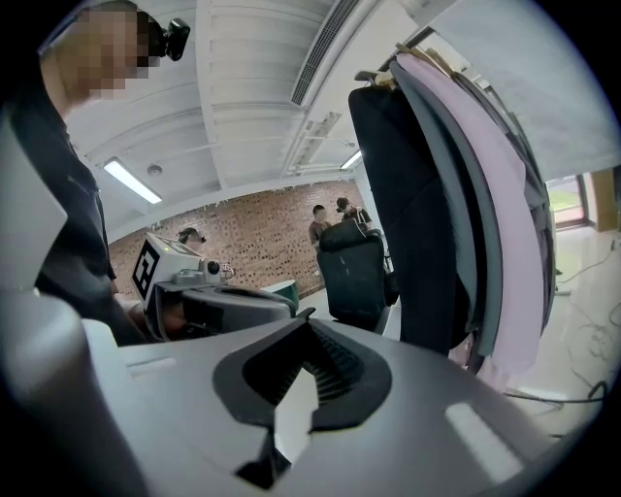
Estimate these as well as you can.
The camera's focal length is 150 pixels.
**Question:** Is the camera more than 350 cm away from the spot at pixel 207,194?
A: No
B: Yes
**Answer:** A: No

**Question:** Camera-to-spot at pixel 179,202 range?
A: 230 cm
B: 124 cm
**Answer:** A: 230 cm

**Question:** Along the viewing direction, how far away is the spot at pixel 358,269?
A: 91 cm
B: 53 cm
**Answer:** A: 91 cm

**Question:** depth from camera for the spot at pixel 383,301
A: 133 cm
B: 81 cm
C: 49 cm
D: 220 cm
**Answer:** B: 81 cm

